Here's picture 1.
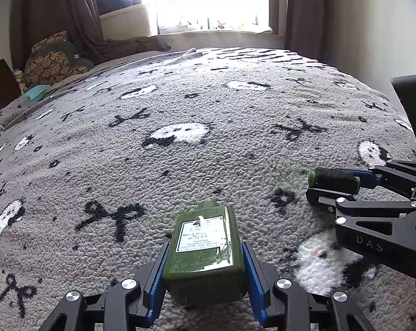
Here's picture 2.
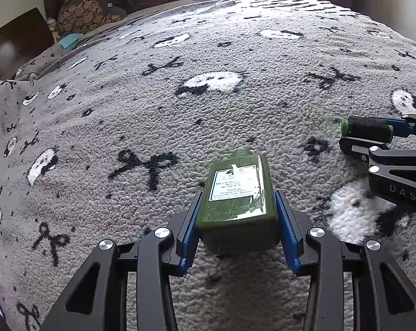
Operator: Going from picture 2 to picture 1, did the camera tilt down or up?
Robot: up
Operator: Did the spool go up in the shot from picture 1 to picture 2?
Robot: yes
